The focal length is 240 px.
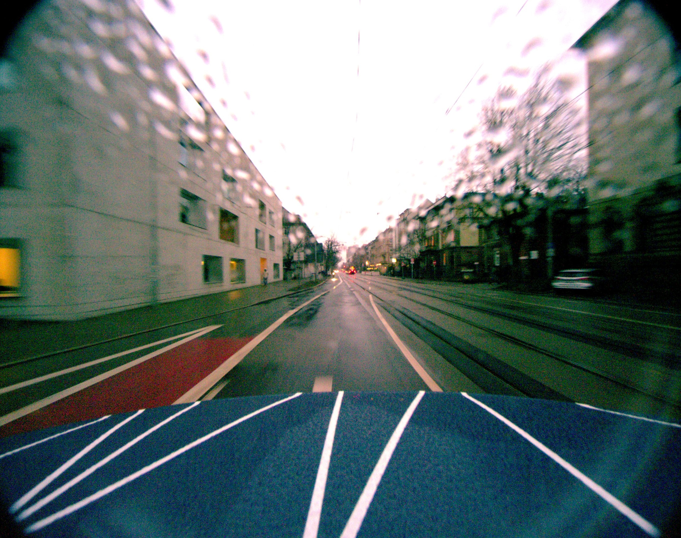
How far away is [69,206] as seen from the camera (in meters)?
7.86

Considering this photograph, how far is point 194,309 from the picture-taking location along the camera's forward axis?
1135cm

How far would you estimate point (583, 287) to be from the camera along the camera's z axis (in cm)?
1297

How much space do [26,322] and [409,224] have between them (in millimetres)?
62748

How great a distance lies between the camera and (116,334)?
7.14 m

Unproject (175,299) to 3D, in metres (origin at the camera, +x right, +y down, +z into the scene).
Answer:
(-8.90, 1.51, 12.80)

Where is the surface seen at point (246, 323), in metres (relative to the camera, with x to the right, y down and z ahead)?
(-3.29, 1.79, 8.26)

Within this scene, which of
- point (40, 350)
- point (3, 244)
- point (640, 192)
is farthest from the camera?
point (640, 192)

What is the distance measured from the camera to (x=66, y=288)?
784cm

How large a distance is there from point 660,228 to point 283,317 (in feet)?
71.9

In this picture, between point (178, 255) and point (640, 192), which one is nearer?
point (178, 255)

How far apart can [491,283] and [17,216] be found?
2924 cm

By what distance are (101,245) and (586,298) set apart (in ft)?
73.2

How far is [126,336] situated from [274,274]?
25.3 meters

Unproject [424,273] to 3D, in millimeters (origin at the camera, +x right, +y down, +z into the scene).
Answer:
(13443, 208, 38625)

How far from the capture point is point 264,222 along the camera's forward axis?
96.1ft

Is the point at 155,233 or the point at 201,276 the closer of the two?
the point at 155,233

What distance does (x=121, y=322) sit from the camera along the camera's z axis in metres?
8.52

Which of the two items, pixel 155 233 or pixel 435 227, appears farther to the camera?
pixel 435 227

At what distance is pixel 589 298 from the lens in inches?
494

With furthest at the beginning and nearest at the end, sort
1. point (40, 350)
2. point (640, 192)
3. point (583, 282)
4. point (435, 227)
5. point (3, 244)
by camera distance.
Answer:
1. point (435, 227)
2. point (640, 192)
3. point (583, 282)
4. point (3, 244)
5. point (40, 350)

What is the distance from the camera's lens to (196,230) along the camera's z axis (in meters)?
14.9

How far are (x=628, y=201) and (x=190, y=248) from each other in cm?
2880
